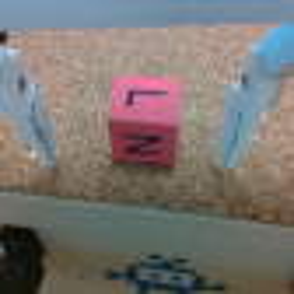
The small pink cube at (145, 120) is roughly 3 cm across.
From the viewpoint of this photo, the small pink cube at (145, 120) is 18 cm away.
